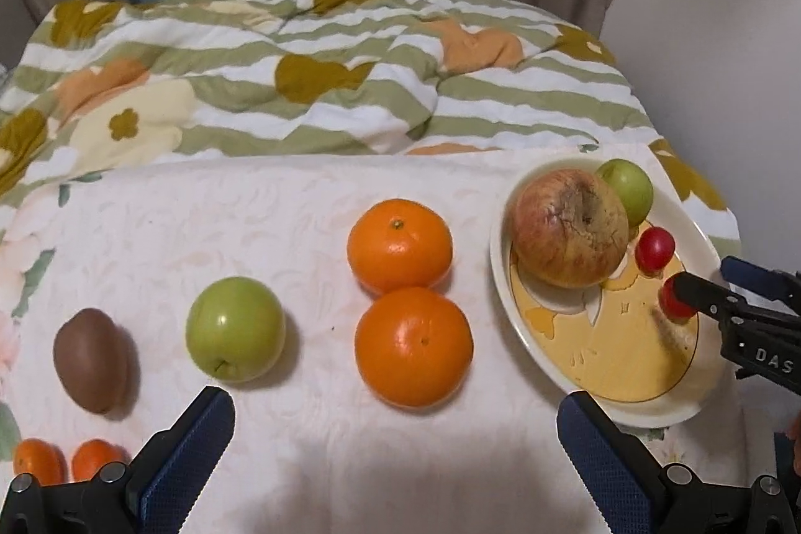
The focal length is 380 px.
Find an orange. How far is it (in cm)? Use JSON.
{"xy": [412, 337], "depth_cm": 16.8}
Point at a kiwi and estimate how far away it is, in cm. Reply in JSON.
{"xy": [91, 354], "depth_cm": 16.0}
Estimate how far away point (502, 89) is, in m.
0.661
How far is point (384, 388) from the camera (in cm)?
17.1
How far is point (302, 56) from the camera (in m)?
0.580
